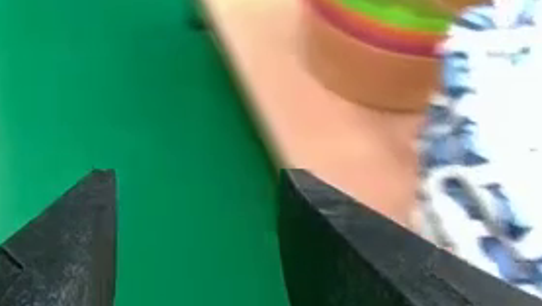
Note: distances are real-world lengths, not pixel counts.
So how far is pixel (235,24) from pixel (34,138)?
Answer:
Straight line: 15.0 cm.
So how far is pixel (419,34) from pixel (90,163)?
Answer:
Straight line: 19.7 cm.
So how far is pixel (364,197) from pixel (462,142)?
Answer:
Straight line: 8.5 cm.
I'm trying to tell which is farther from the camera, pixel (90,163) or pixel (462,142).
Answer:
Probably pixel (90,163).
